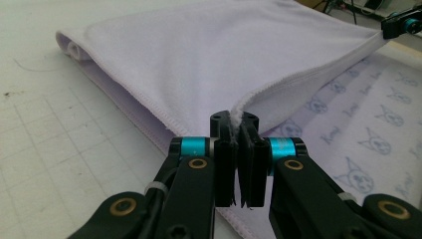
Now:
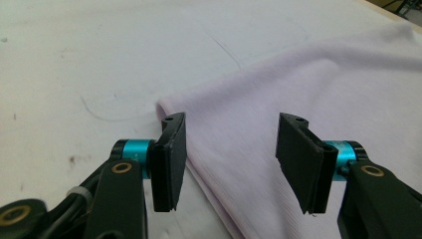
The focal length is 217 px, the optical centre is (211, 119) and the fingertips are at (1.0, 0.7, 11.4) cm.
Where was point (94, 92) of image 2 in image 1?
[25, 55]
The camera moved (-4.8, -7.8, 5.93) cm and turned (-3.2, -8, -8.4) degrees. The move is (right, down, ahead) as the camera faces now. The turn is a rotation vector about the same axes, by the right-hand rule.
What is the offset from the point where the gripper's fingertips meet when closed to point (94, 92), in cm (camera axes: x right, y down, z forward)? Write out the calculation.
Same point in image 1: (25, 55)
Lens distortion: small
Without the rotation = (25, 55) rotated by (3.2, 8, 8.4) degrees = (80, 26)
Shift in y = 26 - 92 = -66 px
Pixels from centre = 26 - 119 = -93 px
Depth = (focal length * move down - pixels from centre * move ahead) / shift = (217 * (-7.8) - (-93) * 5.93) / (-66) = (-1692.6 - (-551.49)) / (-66) = -1141.11 / (-66) = 17.3 cm
Right of the camera = (x - centre x) * depth / focal length = (94 - 211) * 17.3 / 217 = -9.3 cm
Down from the camera = (y - centre y) * depth / focal length = (92 - 119) * 17.3 / 217 = -2.2 cm
Offset = (right, down, depth) - fingertips = (-9.3, -2.2, 17.3) - (1.0, 0.7, 11.4) = (-10.3, -2.9, 5.9) cm
If I closed now, would that point be between the fingertips? no
